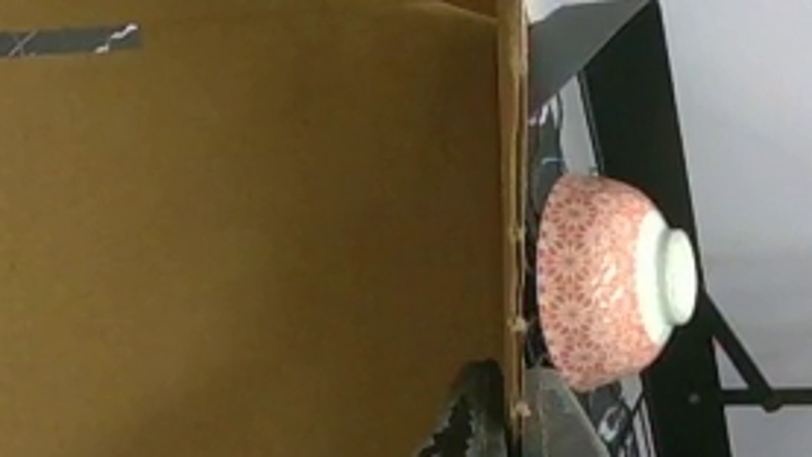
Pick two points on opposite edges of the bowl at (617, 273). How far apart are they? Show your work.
True span ≈ 10.0 cm
Opposite edges: (617, 183), (617, 379)
Span in pixels = 379 − 183 = 196 px
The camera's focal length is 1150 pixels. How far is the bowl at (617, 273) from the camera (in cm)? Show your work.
Distance from the camera = focal length × true span ÷ span in pixels = 1150 × 10.0 ÷ 196 = 58.7 cm
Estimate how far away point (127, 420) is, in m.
0.179
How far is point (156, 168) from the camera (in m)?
0.179
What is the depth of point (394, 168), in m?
0.174
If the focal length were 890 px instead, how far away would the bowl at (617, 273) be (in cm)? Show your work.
Distance from the camera = focal length × true span ÷ span in pixels = 890 × 10.0 ÷ 196 = 45.4 cm
